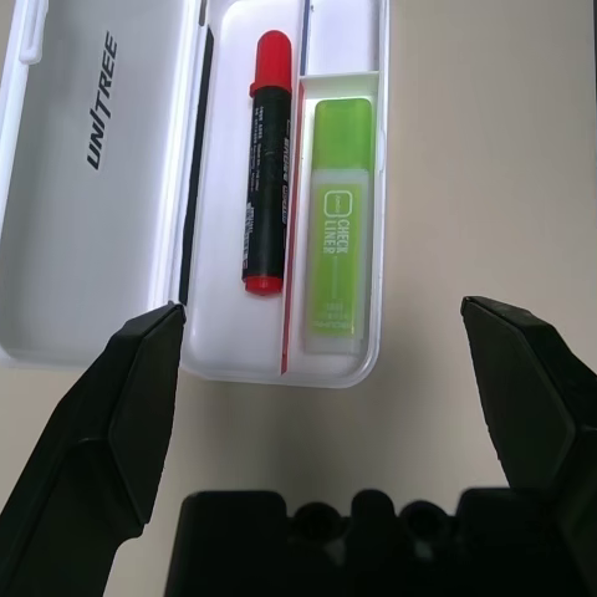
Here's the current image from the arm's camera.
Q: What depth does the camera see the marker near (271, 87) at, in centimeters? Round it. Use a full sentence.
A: Seen from the camera, the marker near (271, 87) lies at a depth of 22 cm.
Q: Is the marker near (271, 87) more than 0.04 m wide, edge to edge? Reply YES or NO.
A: NO
